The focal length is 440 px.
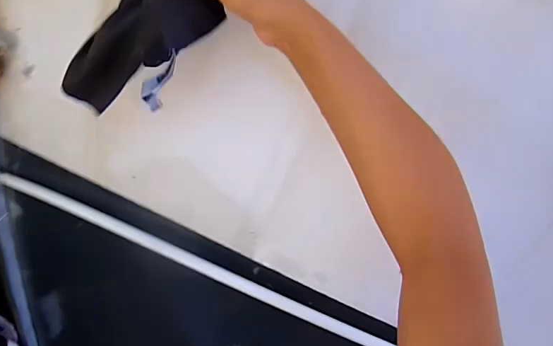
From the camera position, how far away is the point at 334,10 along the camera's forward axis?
0.442 m

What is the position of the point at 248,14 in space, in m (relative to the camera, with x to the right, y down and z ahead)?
(-0.018, -0.129, 0.341)

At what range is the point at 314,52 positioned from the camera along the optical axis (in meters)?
0.348

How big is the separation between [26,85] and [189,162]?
29.9cm

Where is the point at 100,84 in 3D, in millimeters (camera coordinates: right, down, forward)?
(-187, -98, 437)

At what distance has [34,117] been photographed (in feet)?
2.098

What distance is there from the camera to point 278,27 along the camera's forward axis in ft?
1.133

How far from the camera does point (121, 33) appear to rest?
0.383 m

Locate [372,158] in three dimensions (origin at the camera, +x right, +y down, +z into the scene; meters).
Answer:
(0.081, -0.012, 0.358)

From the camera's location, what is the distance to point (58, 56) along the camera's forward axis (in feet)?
1.809

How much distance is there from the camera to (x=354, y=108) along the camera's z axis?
0.352 meters

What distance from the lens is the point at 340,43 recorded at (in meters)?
0.336

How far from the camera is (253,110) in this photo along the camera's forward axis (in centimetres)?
53.9
